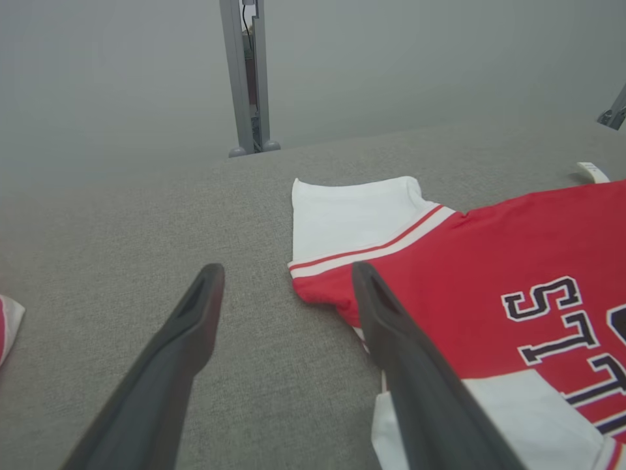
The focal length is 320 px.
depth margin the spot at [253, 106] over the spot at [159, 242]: 366 mm.
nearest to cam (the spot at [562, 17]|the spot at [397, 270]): The spot at [397, 270].
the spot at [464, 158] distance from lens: 390 mm.
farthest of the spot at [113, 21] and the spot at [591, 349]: The spot at [113, 21].
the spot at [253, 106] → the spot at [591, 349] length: 614 mm.
